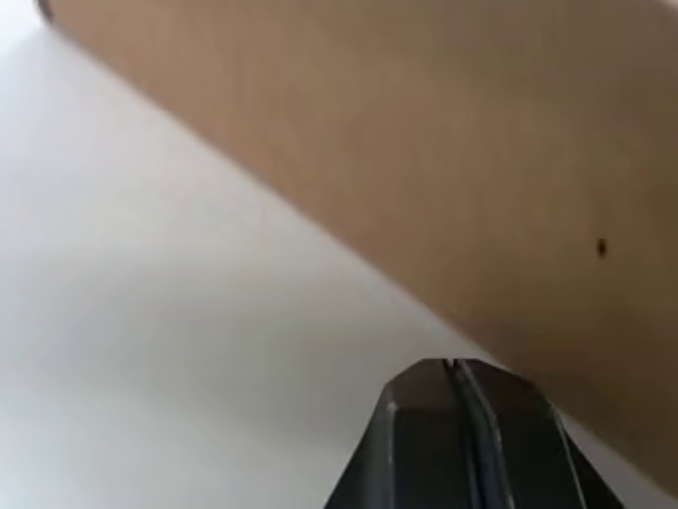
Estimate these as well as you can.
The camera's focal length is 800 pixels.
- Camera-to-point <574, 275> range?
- 7.5 cm
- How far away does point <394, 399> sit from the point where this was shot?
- 7.5 cm
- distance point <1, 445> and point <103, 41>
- 6.3 cm
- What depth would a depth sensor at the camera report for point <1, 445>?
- 10.1 cm
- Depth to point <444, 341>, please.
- 10.4 cm
